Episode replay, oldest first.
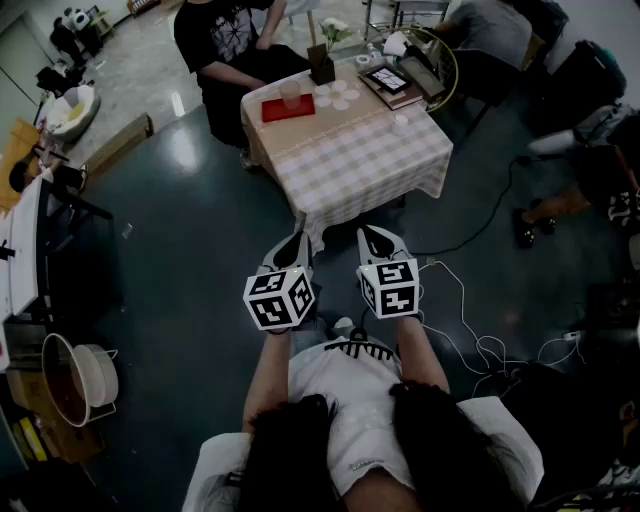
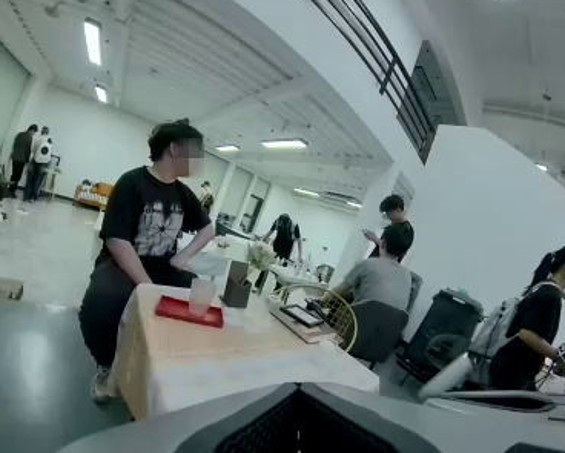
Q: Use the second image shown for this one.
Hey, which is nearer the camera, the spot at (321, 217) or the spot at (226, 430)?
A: spot at (226, 430)
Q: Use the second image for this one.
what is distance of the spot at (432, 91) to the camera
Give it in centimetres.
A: 369
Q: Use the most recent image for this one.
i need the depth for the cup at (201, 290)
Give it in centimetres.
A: 64
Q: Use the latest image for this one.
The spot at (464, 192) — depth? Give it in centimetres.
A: 288
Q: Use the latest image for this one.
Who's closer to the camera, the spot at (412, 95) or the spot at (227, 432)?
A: spot at (227, 432)
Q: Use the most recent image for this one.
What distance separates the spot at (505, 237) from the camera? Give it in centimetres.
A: 229
